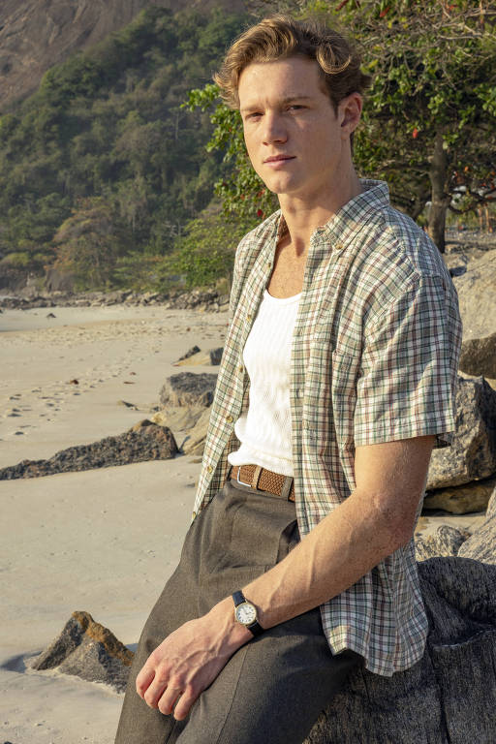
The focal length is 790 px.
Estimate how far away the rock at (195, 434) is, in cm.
662.9
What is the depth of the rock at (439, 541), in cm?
357.0
